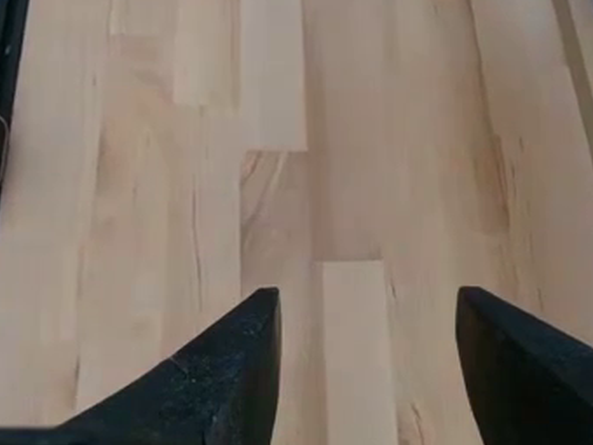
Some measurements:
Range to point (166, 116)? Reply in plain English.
In this image, the depth of point (166, 116) is roughly 392 mm.

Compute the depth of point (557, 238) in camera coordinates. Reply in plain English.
Relative to the camera, point (557, 238) sits at a depth of 391 mm.

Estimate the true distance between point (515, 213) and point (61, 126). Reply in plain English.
Point (515, 213) and point (61, 126) are 317 mm apart.

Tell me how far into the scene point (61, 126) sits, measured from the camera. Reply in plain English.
The camera is separated from point (61, 126) by 383 mm.

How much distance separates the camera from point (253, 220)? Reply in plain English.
The estimated depth of point (253, 220) from the camera is 374 mm.

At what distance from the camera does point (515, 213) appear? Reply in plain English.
From the lens, point (515, 213) is about 394 mm away.

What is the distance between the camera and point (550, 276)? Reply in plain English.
The z-distance from the camera to point (550, 276) is 382 mm.

